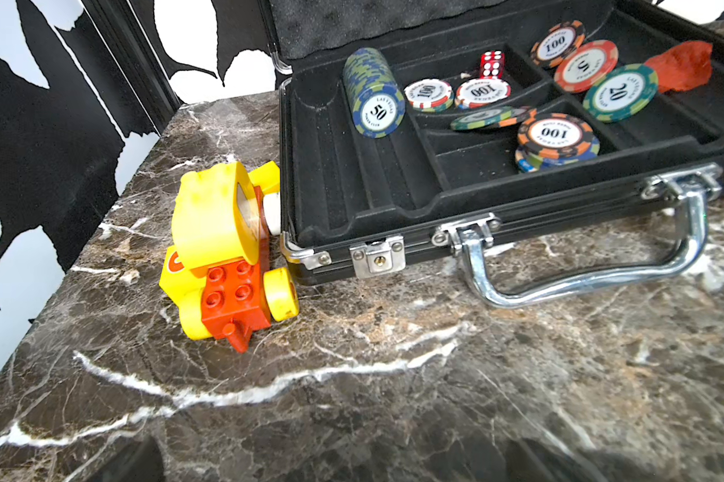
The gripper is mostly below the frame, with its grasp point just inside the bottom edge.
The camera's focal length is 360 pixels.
| hand lateral shift for the handle (cm) | 16.9 right |
| side offset from the fingertips to the black case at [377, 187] (cm) | 3.1 right |
| the yellow-red plastic toy left-right relation to gripper | left |
| fingertips to the black case along approach axis (cm) | 17.0 |
| fingertip plane to the handle (cm) | 10.0 |
| gripper approach offset of the yellow-red plastic toy (cm) | 10.3 |
| the handle vertical misalignment, end effector frame (cm) | 3.7 up |
